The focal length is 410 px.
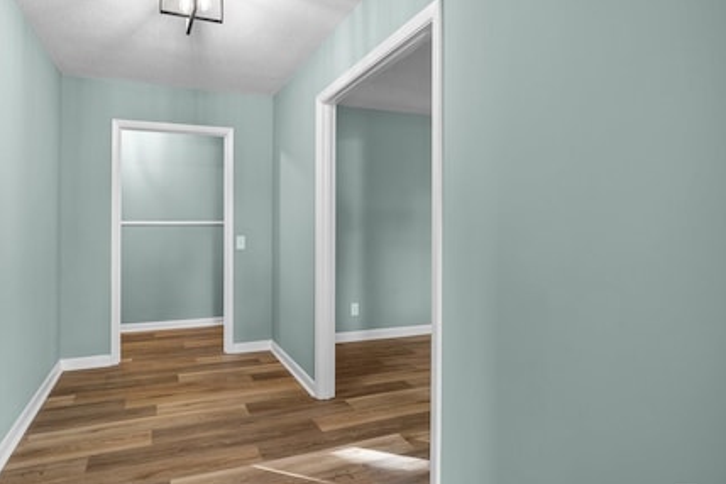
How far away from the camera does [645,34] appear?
3.34ft

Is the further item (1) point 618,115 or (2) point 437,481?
(2) point 437,481

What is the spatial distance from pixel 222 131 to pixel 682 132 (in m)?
3.31

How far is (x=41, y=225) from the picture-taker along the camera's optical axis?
97.4 inches

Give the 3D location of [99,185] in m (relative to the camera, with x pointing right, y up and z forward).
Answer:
(-2.19, 0.47, 3.11)

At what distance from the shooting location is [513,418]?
4.57 feet

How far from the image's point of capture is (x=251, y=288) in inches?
149

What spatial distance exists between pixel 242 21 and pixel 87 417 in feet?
8.42

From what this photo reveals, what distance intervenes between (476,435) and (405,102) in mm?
3218

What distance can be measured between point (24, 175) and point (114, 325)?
1.56m

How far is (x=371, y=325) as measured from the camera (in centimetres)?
436

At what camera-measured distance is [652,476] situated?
1.07 m

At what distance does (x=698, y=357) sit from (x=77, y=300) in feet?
12.1

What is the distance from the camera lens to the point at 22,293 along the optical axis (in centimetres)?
212

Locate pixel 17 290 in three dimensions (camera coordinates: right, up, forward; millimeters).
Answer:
(-1902, -265, 2031)

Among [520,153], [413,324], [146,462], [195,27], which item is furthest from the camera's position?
[413,324]

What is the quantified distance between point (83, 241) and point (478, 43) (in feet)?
10.5

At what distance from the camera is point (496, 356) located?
144 centimetres

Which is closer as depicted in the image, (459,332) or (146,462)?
(459,332)

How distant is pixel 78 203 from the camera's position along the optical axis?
3052mm

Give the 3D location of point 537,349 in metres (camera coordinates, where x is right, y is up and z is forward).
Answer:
(0.49, -0.31, 1.31)

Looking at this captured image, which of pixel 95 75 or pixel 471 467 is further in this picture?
pixel 95 75

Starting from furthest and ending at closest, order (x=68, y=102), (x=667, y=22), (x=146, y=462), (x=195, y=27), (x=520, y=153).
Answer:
1. (x=68, y=102)
2. (x=195, y=27)
3. (x=146, y=462)
4. (x=520, y=153)
5. (x=667, y=22)
